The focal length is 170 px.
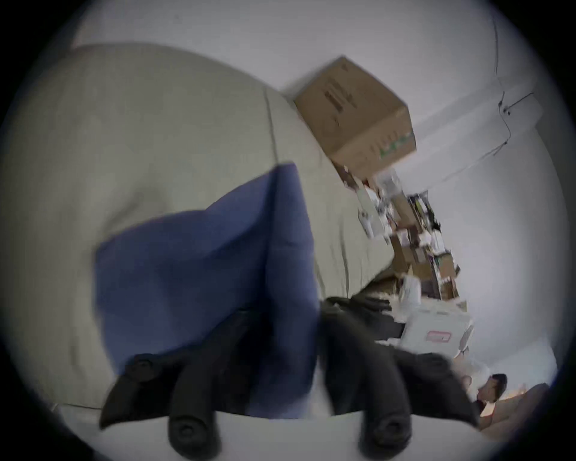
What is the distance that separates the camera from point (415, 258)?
139.0 centimetres

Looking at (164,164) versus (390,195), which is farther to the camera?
(390,195)

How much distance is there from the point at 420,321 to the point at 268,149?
1.610ft

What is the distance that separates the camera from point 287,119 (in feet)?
2.15

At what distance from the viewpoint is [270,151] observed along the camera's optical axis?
438 millimetres

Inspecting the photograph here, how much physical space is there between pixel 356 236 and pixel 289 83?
103.2 centimetres

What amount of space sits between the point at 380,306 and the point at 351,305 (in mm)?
43

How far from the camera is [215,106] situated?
0.36m

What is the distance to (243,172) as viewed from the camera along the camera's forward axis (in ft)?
1.09

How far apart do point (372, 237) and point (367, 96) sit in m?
0.71

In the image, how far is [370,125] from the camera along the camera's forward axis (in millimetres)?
635

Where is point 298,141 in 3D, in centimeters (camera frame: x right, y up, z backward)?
(4.1, 35.7, -61.6)

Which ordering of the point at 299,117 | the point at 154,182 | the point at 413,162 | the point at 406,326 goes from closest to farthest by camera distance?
1. the point at 406,326
2. the point at 154,182
3. the point at 299,117
4. the point at 413,162

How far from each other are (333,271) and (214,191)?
321 millimetres

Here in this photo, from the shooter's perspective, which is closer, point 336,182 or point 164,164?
point 164,164

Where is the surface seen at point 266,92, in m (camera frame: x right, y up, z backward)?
(-0.112, 0.713, -0.682)

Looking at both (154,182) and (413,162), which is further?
(413,162)

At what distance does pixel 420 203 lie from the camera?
222.4cm

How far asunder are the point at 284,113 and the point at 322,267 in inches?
27.82

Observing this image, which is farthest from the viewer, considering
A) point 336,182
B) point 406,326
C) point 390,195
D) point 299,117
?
point 390,195

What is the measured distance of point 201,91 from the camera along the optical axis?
34.3 centimetres

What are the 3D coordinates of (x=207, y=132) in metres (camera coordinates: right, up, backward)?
(-0.175, 0.214, -0.304)

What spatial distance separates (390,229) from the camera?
2.908 feet
